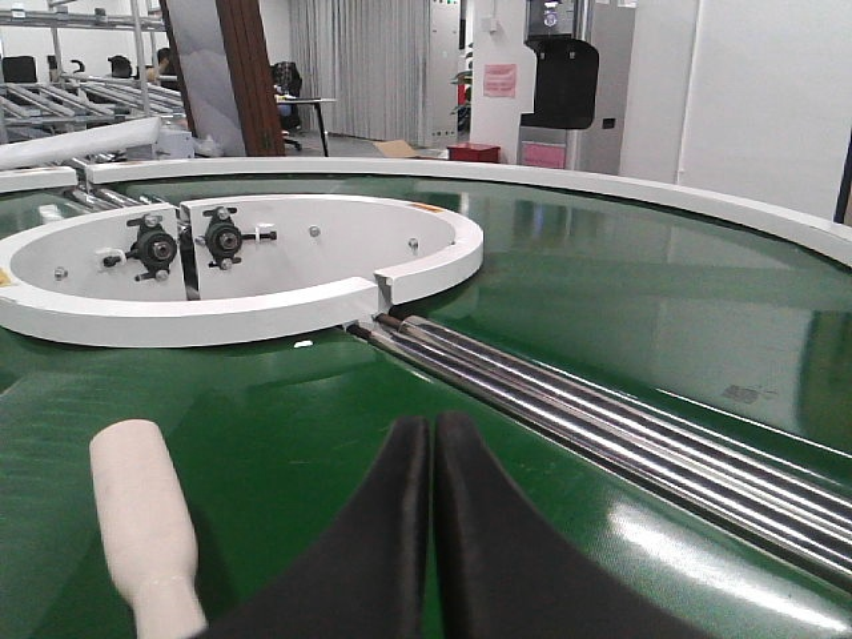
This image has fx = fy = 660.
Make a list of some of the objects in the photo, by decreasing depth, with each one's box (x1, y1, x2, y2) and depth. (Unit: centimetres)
black valve: [104, 214, 177, 281]; 102.4 cm
metal rod: [369, 330, 852, 587]; 37.4 cm
white bowling pin: [89, 419, 206, 639]; 29.2 cm

